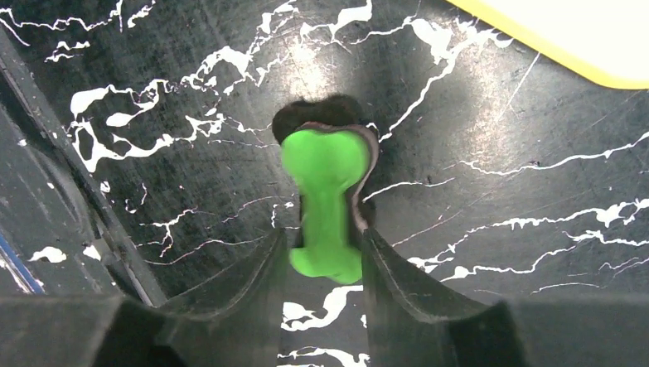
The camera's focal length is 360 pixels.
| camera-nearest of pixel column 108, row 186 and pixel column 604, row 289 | pixel column 604, row 289 |
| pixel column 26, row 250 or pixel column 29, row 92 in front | pixel column 29, row 92 |
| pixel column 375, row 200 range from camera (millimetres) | 174 |
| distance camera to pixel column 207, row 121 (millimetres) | 174 |
